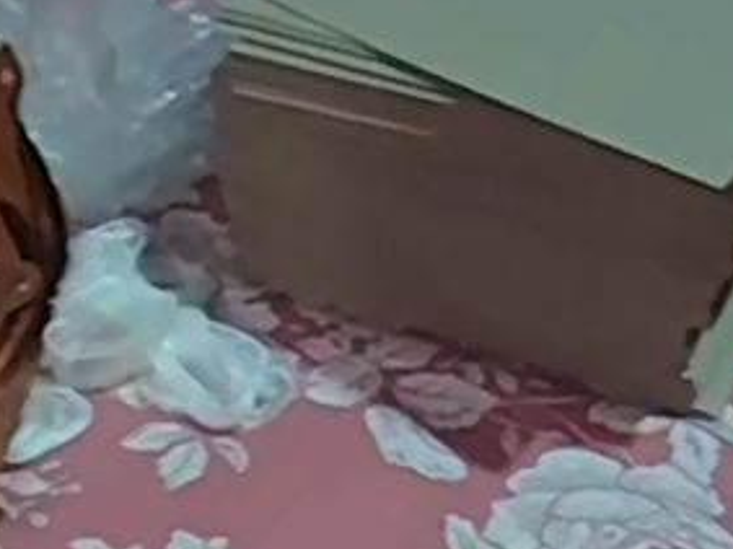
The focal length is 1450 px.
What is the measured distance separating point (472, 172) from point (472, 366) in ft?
0.22

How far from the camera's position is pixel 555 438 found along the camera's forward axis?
41.9cm

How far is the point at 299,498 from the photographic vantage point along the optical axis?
405mm

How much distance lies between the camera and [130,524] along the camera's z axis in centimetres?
39.7

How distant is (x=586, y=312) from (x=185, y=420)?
0.12 metres

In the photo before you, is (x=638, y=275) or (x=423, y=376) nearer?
(x=638, y=275)

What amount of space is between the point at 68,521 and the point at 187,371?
0.06 m

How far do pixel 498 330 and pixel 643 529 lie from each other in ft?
0.26

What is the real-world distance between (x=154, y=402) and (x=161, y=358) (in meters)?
0.01

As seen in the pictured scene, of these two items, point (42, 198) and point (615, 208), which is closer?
point (615, 208)

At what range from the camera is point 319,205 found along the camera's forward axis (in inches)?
17.62

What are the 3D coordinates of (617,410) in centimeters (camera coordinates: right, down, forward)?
(7.3, 4.0, 42.5)

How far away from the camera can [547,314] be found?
42.6cm

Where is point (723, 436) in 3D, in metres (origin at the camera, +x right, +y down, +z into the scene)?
(0.102, 0.046, 0.418)

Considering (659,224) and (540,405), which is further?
(540,405)

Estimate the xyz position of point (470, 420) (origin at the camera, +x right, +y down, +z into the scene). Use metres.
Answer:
(0.030, 0.043, 0.427)

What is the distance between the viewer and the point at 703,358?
1.365ft

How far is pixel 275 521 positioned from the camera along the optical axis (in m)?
0.40

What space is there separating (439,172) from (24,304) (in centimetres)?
13.0

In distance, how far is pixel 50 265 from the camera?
17.39 inches

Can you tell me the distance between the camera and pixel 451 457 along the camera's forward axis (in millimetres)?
416
